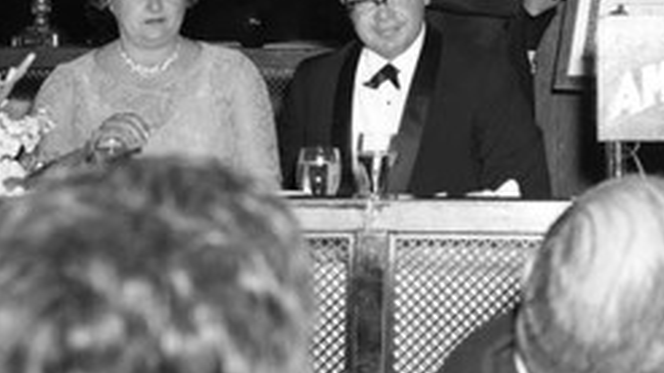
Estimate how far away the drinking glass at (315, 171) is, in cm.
348.6
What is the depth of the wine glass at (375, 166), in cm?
347.1
